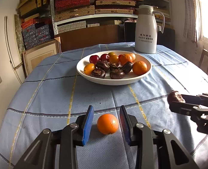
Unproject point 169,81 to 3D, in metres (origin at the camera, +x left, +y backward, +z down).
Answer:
(-0.218, -0.249, -0.010)

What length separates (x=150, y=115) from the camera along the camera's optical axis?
6.62 inches

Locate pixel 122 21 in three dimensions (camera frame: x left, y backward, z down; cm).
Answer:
(-27.5, -112.7, -93.7)

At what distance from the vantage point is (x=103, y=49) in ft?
1.823

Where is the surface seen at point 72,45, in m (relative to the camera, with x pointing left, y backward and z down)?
(0.419, -1.092, -0.520)

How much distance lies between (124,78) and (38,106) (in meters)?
0.265

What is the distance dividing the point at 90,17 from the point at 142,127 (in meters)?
1.321

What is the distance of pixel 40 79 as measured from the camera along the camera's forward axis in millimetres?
320

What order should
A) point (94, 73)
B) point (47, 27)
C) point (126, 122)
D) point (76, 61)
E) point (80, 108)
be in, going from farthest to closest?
point (47, 27), point (76, 61), point (94, 73), point (80, 108), point (126, 122)

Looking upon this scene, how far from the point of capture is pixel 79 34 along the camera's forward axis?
1047mm

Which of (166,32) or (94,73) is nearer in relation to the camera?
(94,73)

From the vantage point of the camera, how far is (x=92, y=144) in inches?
5.19

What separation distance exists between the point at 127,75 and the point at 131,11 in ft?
4.079

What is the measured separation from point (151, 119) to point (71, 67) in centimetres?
35.8

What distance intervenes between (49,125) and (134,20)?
148.8cm

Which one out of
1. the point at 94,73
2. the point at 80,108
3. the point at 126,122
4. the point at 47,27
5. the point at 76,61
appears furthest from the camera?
the point at 47,27

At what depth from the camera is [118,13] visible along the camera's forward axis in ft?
3.136

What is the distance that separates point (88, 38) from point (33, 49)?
810 mm

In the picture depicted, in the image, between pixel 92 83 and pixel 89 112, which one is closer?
pixel 89 112

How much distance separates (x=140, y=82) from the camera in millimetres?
260

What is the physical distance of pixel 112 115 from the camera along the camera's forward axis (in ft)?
0.478

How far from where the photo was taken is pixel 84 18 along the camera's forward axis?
0.945 metres

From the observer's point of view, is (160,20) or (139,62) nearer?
(139,62)
